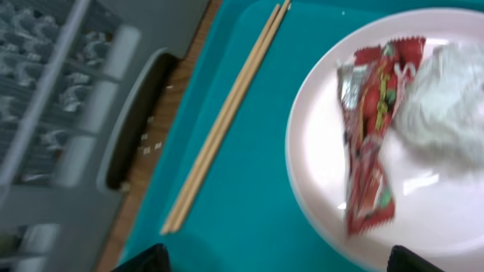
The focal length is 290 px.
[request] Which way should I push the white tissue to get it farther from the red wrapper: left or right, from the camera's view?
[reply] right
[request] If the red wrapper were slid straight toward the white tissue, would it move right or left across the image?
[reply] right
